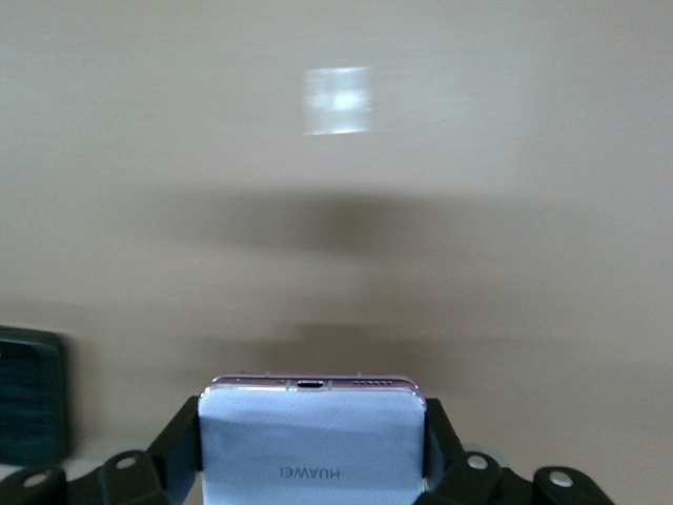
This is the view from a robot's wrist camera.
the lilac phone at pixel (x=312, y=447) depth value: 5 in
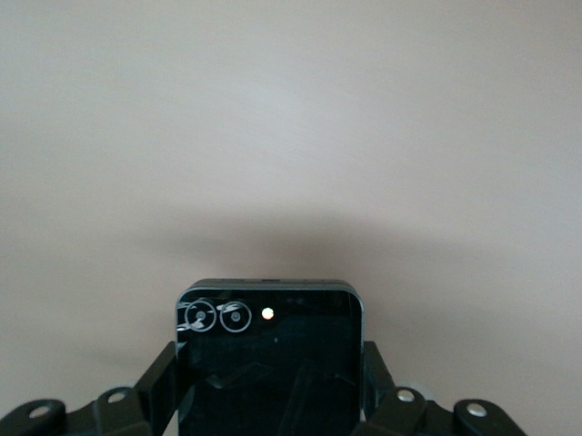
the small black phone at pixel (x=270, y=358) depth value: 5 in
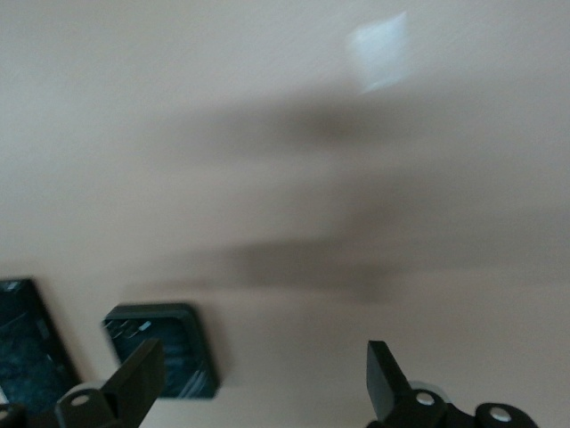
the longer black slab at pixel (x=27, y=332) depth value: 11 in
